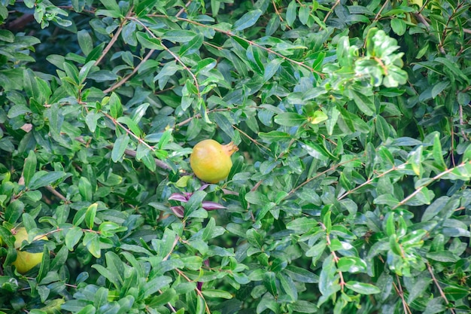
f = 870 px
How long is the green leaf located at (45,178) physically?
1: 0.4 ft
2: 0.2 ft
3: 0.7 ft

2

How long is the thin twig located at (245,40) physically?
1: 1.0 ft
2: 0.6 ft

1

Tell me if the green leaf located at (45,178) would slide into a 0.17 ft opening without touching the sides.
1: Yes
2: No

1

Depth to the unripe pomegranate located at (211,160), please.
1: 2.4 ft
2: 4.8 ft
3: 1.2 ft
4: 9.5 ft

2

